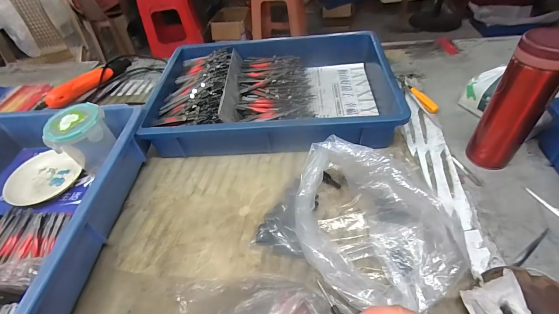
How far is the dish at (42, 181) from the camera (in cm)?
47.9
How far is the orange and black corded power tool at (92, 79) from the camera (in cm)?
67.8
